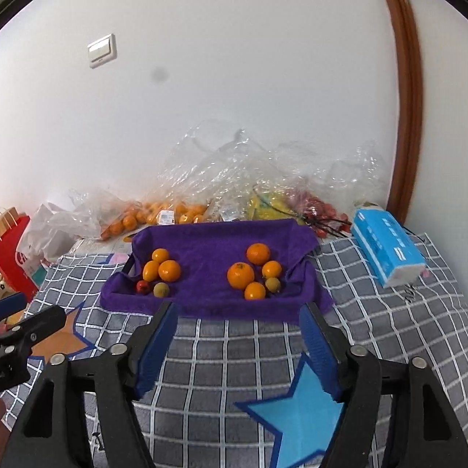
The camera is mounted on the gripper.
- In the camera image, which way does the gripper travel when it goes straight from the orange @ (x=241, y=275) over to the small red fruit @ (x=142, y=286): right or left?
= left
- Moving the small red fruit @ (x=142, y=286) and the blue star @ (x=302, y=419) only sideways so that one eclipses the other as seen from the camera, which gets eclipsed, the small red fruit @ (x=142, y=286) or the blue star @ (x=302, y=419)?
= the small red fruit
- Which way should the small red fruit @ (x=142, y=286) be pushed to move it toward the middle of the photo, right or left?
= right
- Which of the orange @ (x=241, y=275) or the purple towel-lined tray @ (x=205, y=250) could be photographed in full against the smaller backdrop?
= the orange
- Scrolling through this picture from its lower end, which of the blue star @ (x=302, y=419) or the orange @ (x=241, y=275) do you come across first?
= the blue star
